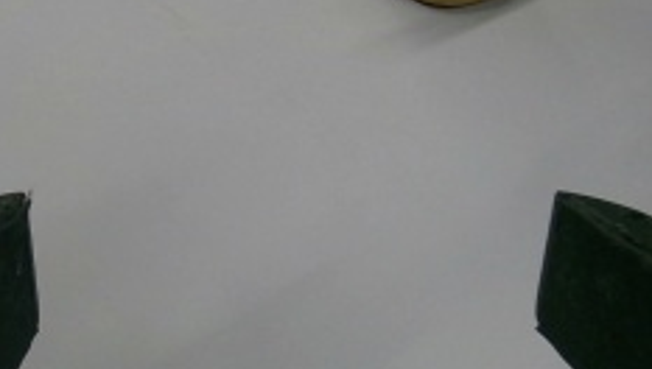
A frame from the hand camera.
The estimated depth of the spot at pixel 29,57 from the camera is 27.3 centimeters.
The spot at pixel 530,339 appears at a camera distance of 21.7 centimeters.
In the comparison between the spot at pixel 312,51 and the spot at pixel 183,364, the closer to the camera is the spot at pixel 183,364.
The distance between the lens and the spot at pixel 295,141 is 26.2 centimeters.
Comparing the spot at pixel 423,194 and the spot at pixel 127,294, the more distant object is the spot at pixel 423,194.
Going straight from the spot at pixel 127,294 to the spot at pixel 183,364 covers 3.2 centimeters.
